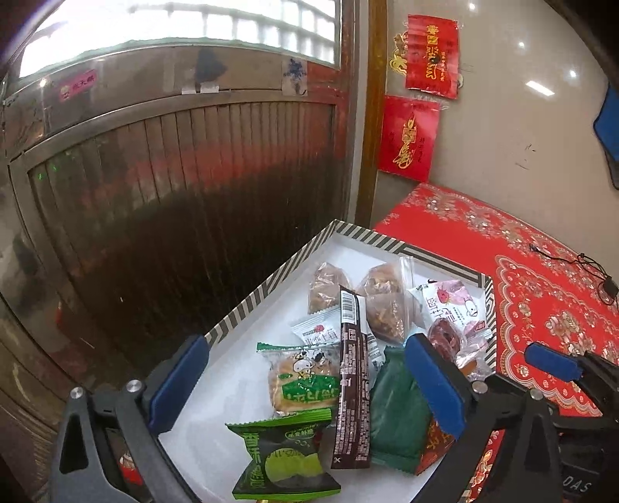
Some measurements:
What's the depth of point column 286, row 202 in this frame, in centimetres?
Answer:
It's about 49.0 cm away.
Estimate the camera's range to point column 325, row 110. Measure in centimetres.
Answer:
46.3 cm, roughly.
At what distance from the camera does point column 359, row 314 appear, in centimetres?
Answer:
Estimated at 18.4 cm.
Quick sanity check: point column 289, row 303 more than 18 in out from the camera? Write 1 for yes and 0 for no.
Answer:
0
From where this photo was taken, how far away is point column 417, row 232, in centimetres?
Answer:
It's about 37.1 cm away.
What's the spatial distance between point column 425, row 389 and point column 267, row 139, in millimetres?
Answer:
I'd say 418 mm.
